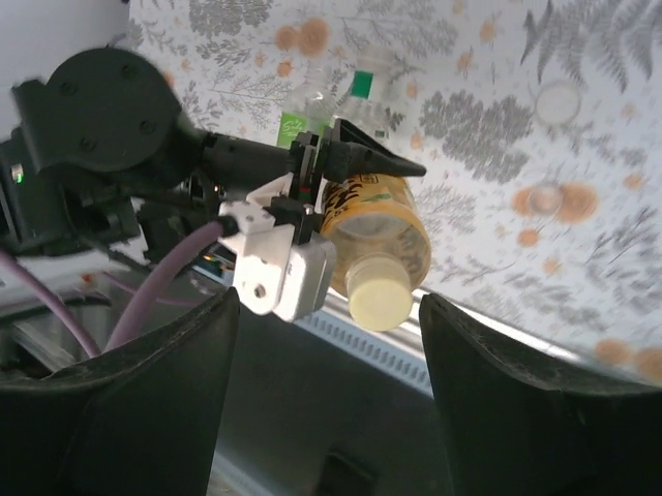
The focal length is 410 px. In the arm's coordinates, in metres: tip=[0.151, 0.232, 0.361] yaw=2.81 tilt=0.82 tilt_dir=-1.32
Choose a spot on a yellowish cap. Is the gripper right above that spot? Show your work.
Yellowish cap: pixel (380, 297)
Spot straight below the gripper: (374, 273)
Gap right in the picture ≈ 0.005 m
Gap up in the picture ≈ -0.010 m
Picture right, in the arm's axes = (cos(yaw), sin(yaw)) = (cos(2.81), sin(2.81)) = (-0.946, 0.326)
Picture up, in the arm's axes = (-sin(yaw), cos(yaw)) = (-0.326, -0.946)
Move = gap right × picture right + gap up × picture up = 0.005 × (-0.946, 0.326) + (-0.010) × (-0.326, -0.946) = (-0.001, 0.011) m
New position = tip + move = (0.151, 0.232) + (-0.001, 0.011) = (0.150, 0.243) m
Distance to move = √((-0.001)² + 0.011²) = 0.011 m
Lined up (within 0.02 m)? 0.011 < 0.02, so yes
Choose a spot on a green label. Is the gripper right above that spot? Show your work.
Green label: pixel (362, 83)
Spot straight below the gripper: (374, 273)
Gap right in the picture ≈ -0.139 m
Gap up in the picture ≈ 0.132 m
Picture right, in the arm's axes = (cos(yaw), sin(yaw)) = (cos(2.81), sin(2.81)) = (-0.946, 0.326)
Picture up, in the arm's axes = (-sin(yaw), cos(yaw)) = (-0.326, -0.946)
Move = gap right × picture right + gap up × picture up = -0.139 × (-0.946, 0.326) + 0.132 × (-0.326, -0.946) = (0.088, -0.170) m
New position = tip + move = (0.151, 0.232) + (0.088, -0.170) = (0.239, 0.062) m
Distance to move = √(0.088² + (-0.170)²) = 0.191 m
Lined up (within 0.02 m)? 0.191 ≥ 0.02, so no
